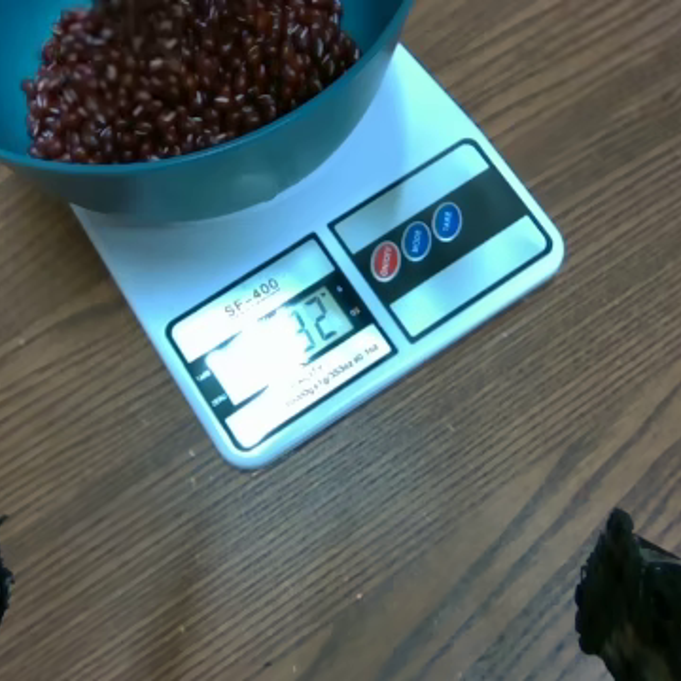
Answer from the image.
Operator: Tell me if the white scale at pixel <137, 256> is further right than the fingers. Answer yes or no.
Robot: No
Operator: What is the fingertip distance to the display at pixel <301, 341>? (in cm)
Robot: 13.6
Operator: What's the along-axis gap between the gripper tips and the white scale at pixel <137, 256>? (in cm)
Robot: 15.8
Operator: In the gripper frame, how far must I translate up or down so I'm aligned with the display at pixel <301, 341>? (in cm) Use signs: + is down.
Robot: 2.7
